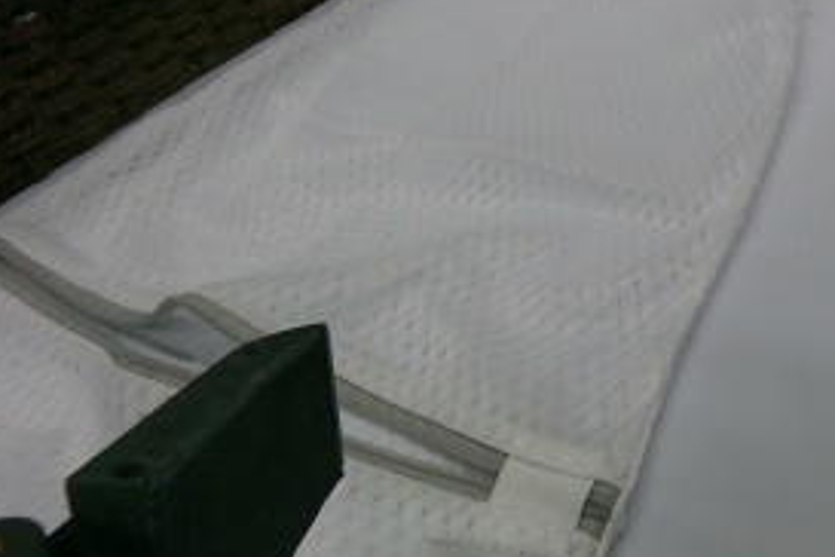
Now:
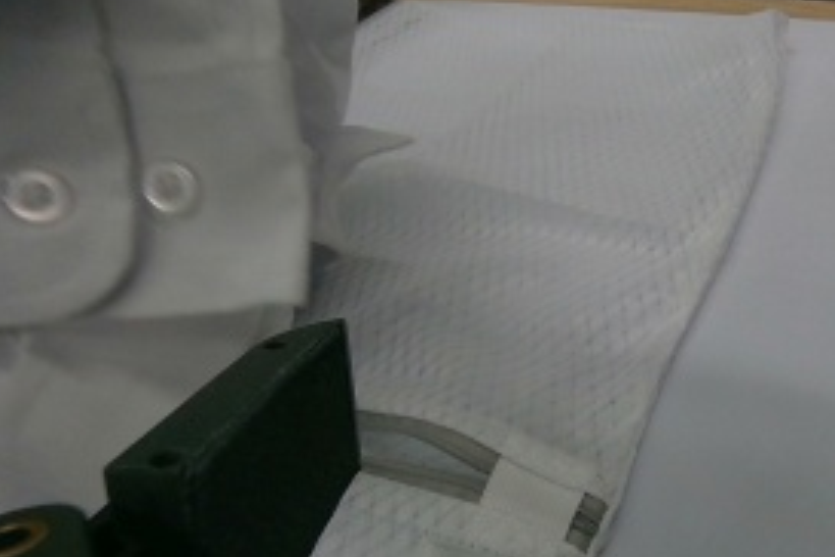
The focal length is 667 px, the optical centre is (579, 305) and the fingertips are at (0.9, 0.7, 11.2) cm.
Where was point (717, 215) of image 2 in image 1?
[735, 184]
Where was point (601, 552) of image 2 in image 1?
[617, 538]
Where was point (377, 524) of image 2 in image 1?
[380, 519]
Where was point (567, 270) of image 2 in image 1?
[577, 242]
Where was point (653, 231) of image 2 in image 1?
[668, 201]
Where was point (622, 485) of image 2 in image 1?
[636, 466]
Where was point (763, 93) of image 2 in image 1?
[781, 57]
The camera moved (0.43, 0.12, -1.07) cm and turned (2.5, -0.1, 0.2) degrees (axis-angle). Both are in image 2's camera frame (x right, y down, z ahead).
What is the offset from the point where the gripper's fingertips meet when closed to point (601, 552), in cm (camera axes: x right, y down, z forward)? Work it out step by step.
In image 1: (617, 538)
Lens distortion: small
Without the rotation = (617, 538) rotated by (-2.5, 0.1, -0.2) degrees = (620, 571)
Shift in x = 620 − 601 = 19 px
Pixels from centre = 620 − 579 = 41 px
Depth = (focal length × move right − pixels from centre × move ahead) / shift = (667 × 0.43 − 41 × (-1.07)) / 19 = (286.81 − (-43.87)) / 19 = 330.68 / 19 = 17.4 cm
Right of the camera = (x − centre x) × depth / focal length = (601 − 579) × 17.4 / 667 = 0.6 cm
Down from the camera = (y − centre y) × depth / focal length = (552 − 305) × 17.4 / 667 = 6.4 cm
Offset = (right, down, depth) − fingertips = (0.6, 6.4, 17.4) − (0.9, 0.7, 11.2) = (-0.3, 5.7, 6.2) cm
Would closing now pinch that exact spot? no
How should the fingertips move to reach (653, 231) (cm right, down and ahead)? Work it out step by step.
In image 1: (668, 201)
Lens distortion: small, but the shift is too small to rely on once the turn is undone
Estimated depth ≈ 25.8 cm
Right of the camera = (x − centre x) × depth / focal length = (653 − 579) × 25.8 / 667 = 2.9 cm
Down from the camera = (y − centre y) × depth / focal length = (231 − 305) × 25.8 / 667 = -2.9 cm
Offset = (right, down, depth) − fingertips = (2.9, -2.9, 25.8) − (0.9, 0.7, 11.2) = (2.0, -3.6, 14.6) cm
Would closing now pinch that exact spot? no
